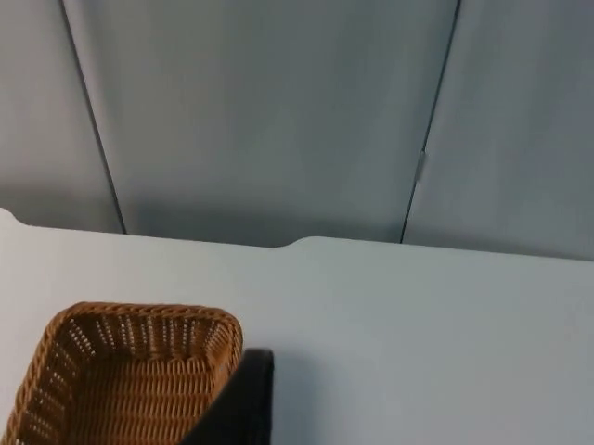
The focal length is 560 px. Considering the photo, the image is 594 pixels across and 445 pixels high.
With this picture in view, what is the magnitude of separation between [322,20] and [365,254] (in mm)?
301

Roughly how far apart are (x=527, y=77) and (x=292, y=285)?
0.348 meters

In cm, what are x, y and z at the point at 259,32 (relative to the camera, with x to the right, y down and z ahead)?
(-3.8, -21.1, 58.3)

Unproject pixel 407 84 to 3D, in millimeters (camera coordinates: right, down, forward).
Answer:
(119, -164, 605)

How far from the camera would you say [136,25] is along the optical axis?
1.951 ft

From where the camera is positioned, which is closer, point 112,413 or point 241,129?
point 112,413

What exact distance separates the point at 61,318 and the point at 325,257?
32.3cm

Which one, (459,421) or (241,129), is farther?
(241,129)

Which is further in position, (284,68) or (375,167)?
(375,167)

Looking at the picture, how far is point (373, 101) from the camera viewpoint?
24.61 inches

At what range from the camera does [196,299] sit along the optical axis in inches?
26.77

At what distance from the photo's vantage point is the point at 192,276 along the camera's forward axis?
2.312ft

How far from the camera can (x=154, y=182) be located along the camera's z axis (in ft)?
2.495

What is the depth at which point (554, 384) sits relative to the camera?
613mm

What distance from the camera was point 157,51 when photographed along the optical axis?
0.614 meters

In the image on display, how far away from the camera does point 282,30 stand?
57.8 cm

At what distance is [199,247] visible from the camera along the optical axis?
29.19 inches

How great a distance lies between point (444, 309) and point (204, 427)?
627mm

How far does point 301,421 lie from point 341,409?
0.044 metres

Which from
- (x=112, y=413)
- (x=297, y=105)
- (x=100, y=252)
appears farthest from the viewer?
(x=100, y=252)

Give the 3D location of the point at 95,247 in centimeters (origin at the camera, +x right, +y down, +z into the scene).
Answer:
(-26.0, 1.1, 73.6)

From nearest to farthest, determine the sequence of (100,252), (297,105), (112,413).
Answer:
(112,413) → (297,105) → (100,252)

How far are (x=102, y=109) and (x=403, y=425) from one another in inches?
19.49
